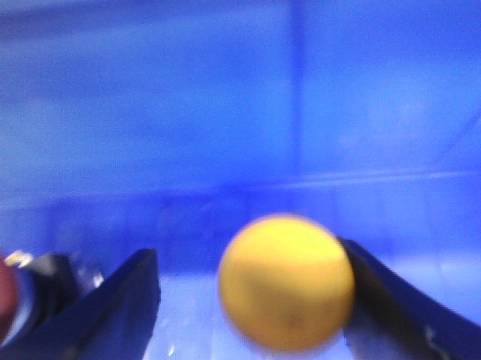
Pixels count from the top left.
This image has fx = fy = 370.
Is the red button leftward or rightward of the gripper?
From what I can see, left.
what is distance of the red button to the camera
Around 12.2cm.
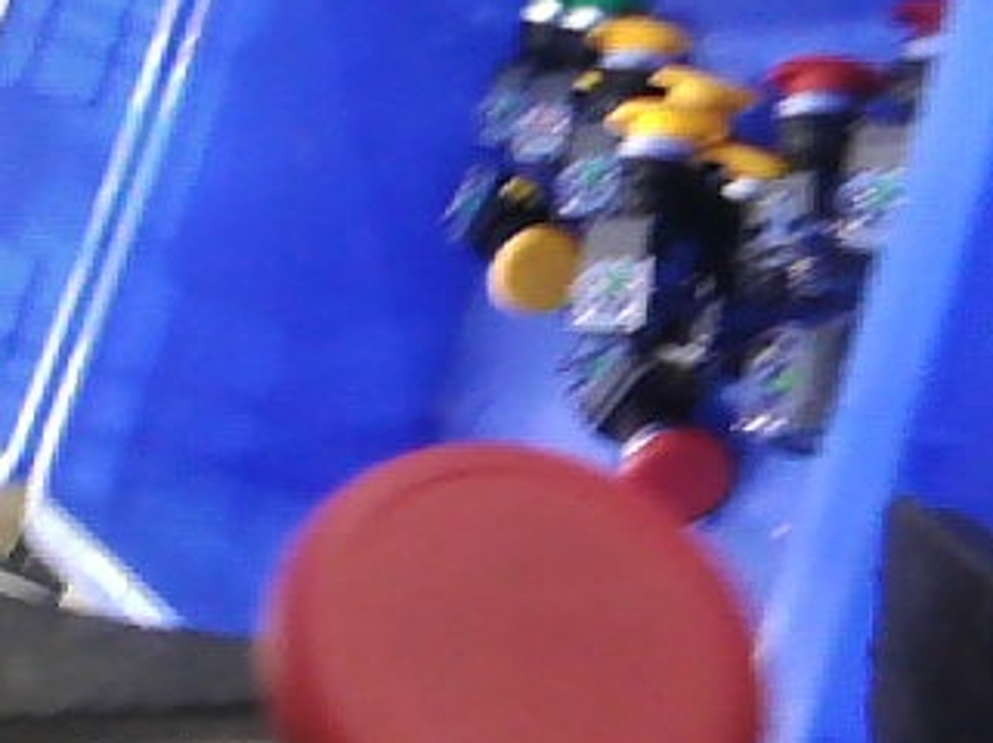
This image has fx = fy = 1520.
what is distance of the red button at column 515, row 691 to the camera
Around 10.4cm.
